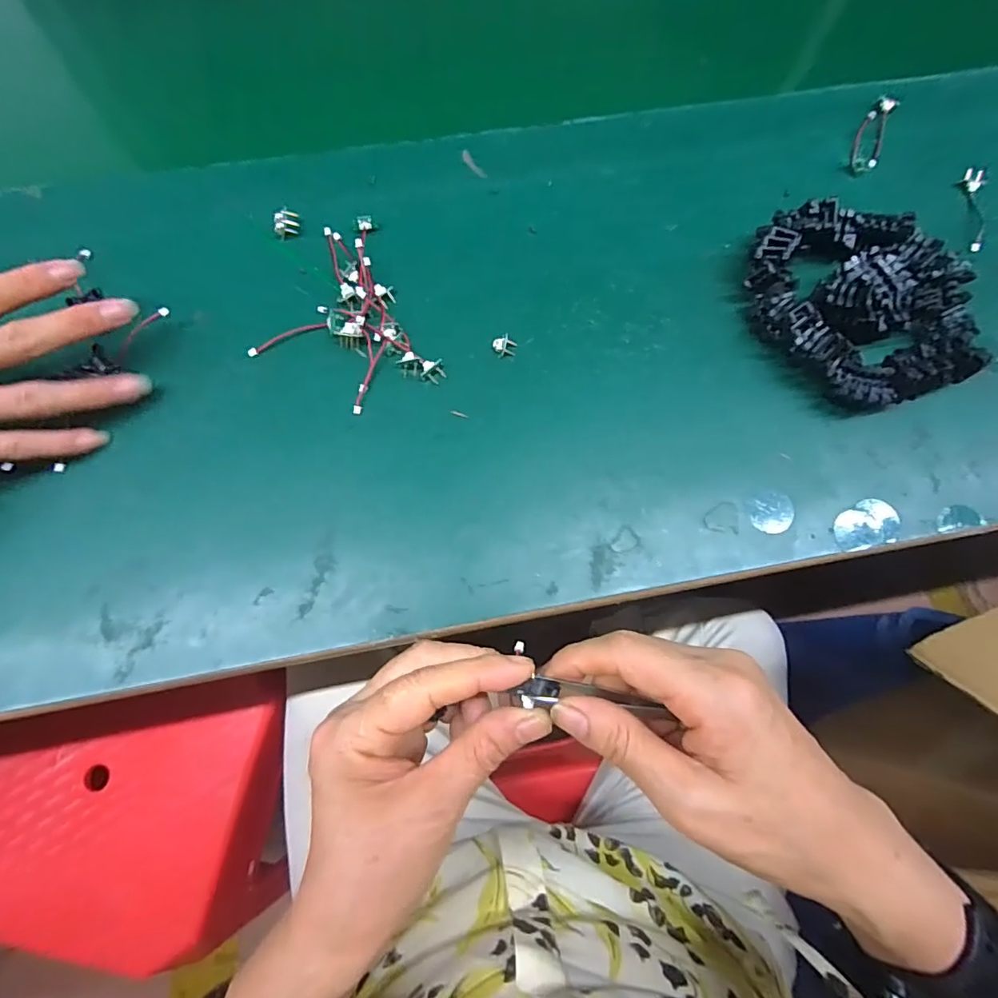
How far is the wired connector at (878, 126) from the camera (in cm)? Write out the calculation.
Endpoints: (885, 96), (856, 176)
Real span ≈ 6.3 cm
Span in the image = √((885 − 856)² + (176 − 96)²) = 85 px
Focal length ≈ 510 px
Depth = focal length × real span ÷ span in the image = 510 × 6.3 ÷ 85 = 37.8 cm
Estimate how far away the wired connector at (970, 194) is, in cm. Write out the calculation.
Endpoints: (972, 166), (969, 252)
Real span ≈ 6.1 cm
Span in the image = √((972 − 969)² + (252 − 166)²) = 86 px
Depth = focal length × real span ÷ span in the image = 510 × 6.1 ÷ 86 = 36.2 cm
